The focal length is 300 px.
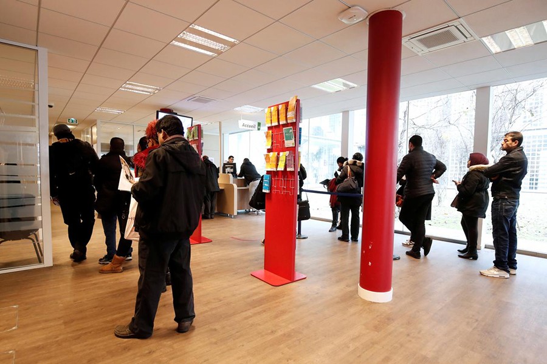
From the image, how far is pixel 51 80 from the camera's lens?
208 inches

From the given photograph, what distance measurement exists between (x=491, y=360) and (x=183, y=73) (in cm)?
503

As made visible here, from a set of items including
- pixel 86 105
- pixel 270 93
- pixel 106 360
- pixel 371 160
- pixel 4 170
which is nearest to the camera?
pixel 106 360

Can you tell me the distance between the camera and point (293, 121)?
2994 millimetres

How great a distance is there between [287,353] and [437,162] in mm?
3704

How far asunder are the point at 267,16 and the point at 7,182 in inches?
134

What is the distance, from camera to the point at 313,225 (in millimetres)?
6449

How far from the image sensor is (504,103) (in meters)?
5.16

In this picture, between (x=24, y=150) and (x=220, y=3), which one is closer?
(x=220, y=3)

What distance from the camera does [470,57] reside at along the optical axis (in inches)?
155

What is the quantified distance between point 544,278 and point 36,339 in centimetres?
498

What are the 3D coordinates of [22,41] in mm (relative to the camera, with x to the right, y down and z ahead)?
(-3020, -1691, 3621)

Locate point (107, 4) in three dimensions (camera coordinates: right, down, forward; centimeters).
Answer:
(-157, -168, 285)

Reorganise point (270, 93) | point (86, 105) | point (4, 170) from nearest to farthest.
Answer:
point (4, 170)
point (270, 93)
point (86, 105)

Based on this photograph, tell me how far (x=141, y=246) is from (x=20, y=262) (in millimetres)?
2750

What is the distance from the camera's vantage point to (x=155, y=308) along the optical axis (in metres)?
2.03

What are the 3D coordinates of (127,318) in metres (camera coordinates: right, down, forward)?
(-1.14, 1.07, 2.36)

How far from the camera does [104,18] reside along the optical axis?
3.11 meters

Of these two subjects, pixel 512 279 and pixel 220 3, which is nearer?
pixel 220 3

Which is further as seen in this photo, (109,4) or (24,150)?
(24,150)

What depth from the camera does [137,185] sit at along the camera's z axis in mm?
1857

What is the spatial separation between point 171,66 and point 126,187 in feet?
8.50

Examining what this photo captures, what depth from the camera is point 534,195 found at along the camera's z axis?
16.0ft
